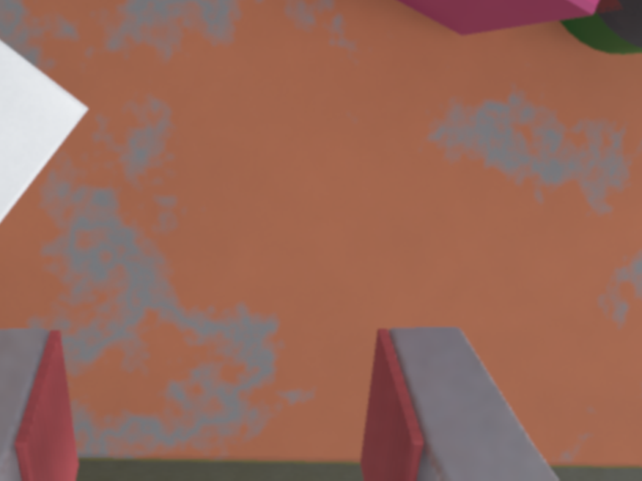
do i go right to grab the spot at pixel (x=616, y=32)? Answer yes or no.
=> yes
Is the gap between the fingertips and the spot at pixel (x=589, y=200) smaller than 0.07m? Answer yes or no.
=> no
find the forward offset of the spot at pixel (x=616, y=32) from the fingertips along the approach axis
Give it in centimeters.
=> around 12.4cm
